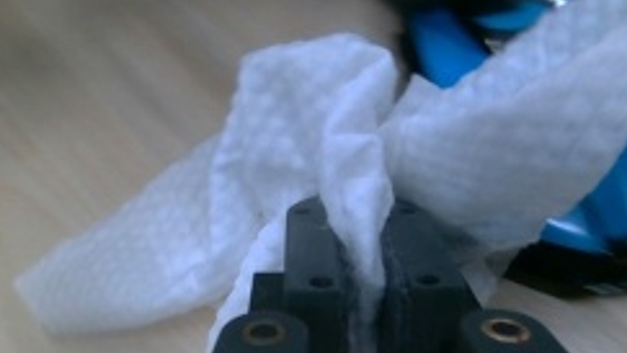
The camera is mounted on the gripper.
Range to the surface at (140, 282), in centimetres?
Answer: About 11.4 centimetres.
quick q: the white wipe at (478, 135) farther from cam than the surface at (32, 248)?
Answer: No.
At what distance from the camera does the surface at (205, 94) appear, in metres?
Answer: About 0.154 metres.
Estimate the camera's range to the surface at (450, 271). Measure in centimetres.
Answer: About 6.8 centimetres.
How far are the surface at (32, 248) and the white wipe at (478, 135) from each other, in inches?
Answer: About 4.5 inches.
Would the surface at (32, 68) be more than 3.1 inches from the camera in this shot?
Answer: Yes.
